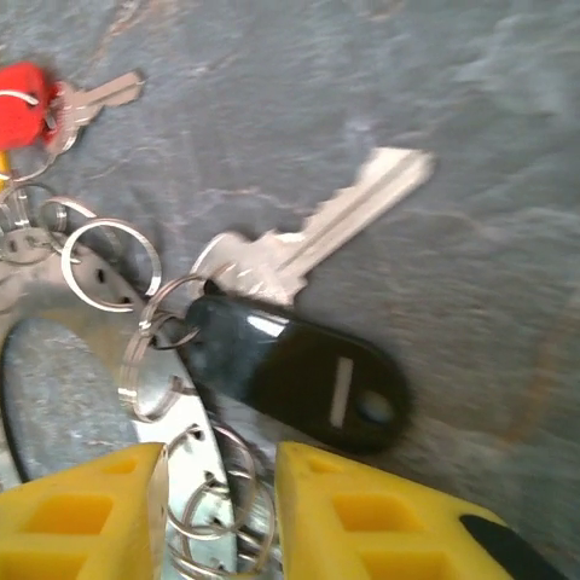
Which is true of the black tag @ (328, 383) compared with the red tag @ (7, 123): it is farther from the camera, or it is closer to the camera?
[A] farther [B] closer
B

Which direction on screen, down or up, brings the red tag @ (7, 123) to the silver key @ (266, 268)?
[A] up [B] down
B

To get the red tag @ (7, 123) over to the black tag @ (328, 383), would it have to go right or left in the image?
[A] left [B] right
B

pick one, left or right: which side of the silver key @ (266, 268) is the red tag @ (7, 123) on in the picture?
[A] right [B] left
B

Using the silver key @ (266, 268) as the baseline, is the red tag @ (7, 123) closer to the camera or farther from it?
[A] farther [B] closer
A

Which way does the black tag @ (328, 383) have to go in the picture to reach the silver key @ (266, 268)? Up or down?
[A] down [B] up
B

